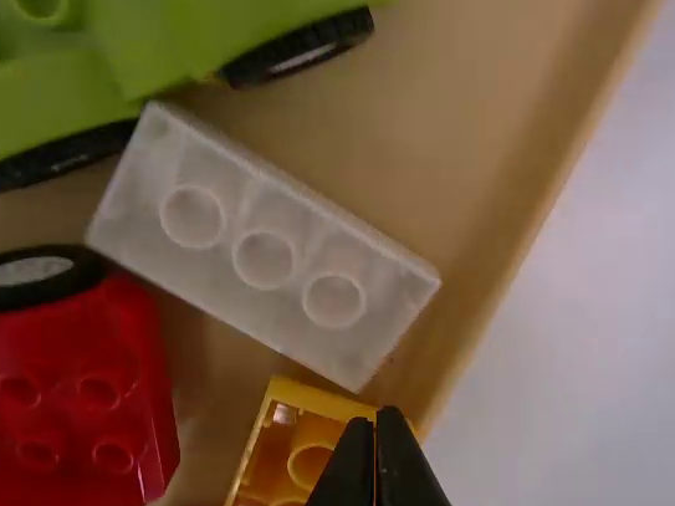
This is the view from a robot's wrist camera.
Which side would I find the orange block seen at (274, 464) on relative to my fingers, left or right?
I'm going with left.
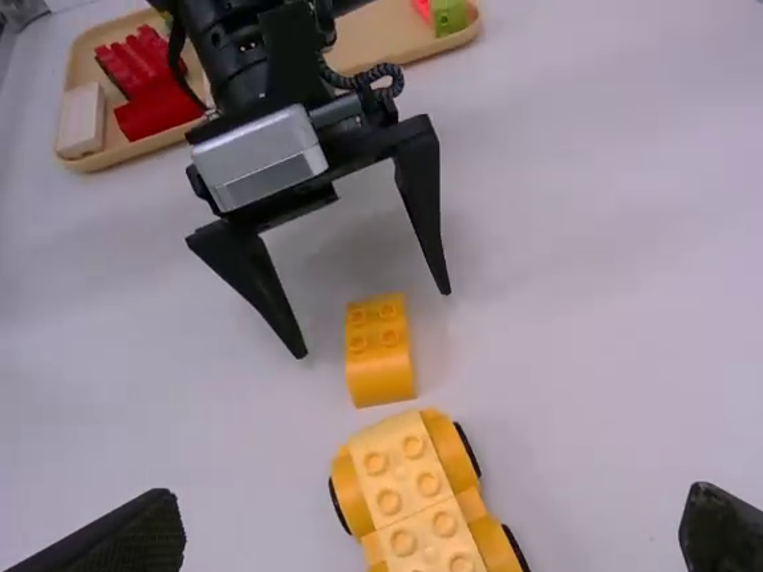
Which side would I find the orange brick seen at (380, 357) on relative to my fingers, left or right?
I'm going with left.
